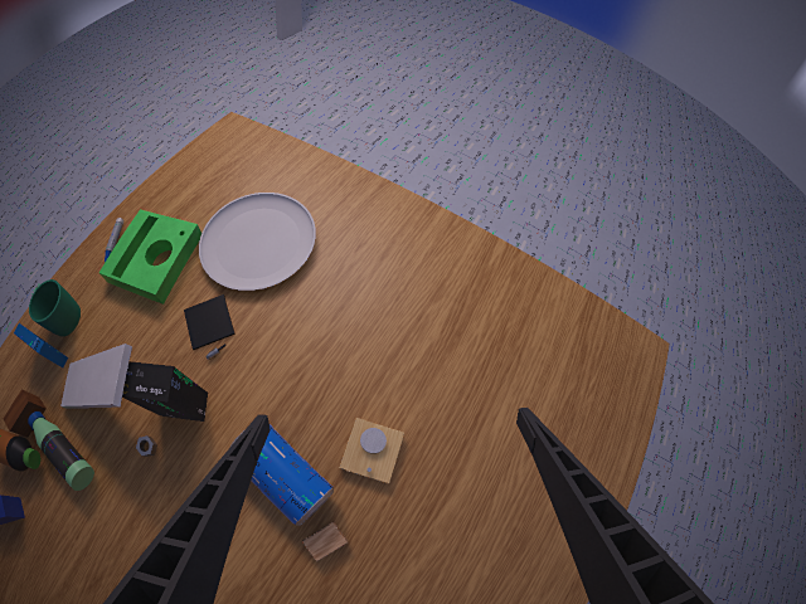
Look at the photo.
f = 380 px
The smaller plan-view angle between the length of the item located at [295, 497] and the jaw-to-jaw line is 43 deg.
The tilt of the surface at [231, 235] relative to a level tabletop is 0 deg.
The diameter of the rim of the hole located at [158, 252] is 2.0 inches.
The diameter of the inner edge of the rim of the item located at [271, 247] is 7.5 inches.
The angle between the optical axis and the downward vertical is 28 deg.
